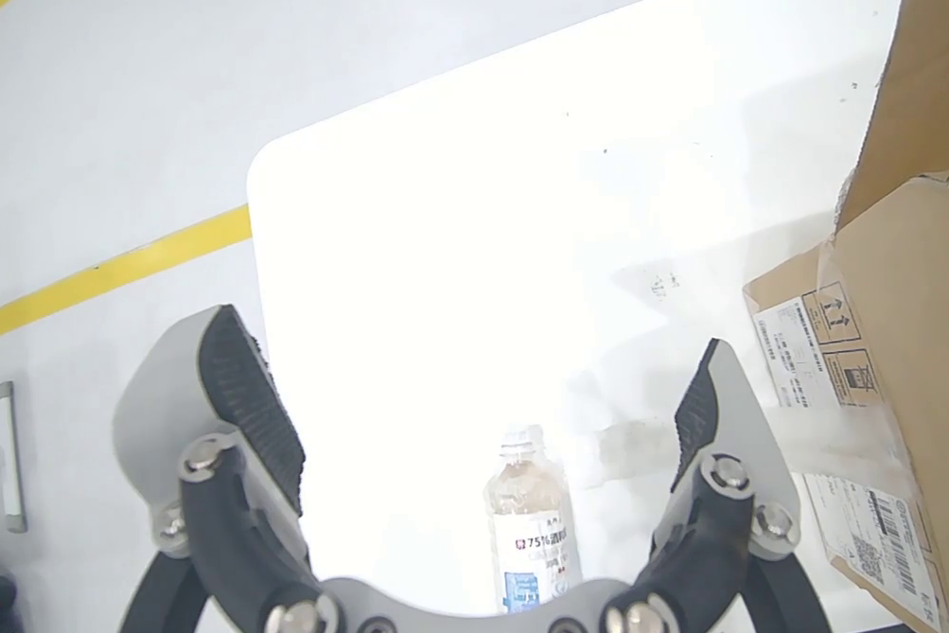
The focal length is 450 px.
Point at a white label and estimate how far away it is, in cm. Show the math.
Position in the image: (533, 544)
Edges: (497, 563), (572, 558)
Span in pixels = sqrt((572 - 497)**2 + (563 - 558)**2) = 75 px
Real span ~ 6.0 cm
Depth = focal length * real span / span in pixels = 450 * 6.0 / 75 = 36.0 cm
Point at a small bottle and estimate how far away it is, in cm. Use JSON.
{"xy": [528, 505], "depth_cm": 35.6}
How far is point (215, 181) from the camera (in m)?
1.273
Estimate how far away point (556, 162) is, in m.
0.437
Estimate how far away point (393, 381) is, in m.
0.452
